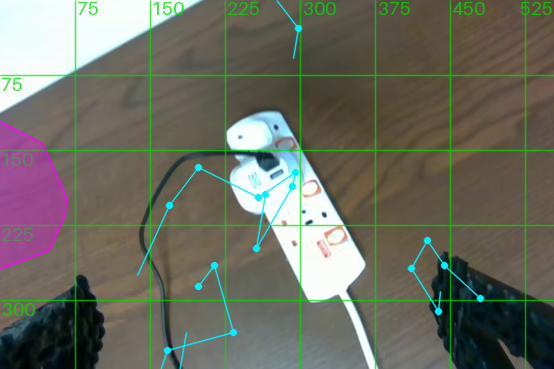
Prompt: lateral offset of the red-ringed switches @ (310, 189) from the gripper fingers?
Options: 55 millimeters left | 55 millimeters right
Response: 55 millimeters right

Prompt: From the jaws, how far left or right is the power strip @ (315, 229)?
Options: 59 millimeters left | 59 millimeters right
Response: 59 millimeters right

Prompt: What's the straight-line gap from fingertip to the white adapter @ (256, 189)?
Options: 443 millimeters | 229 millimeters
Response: 229 millimeters

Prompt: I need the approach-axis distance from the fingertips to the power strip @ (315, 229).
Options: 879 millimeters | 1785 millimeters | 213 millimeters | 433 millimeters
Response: 213 millimeters

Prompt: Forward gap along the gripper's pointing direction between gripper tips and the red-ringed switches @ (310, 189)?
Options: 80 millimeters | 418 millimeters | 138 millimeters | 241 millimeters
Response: 241 millimeters

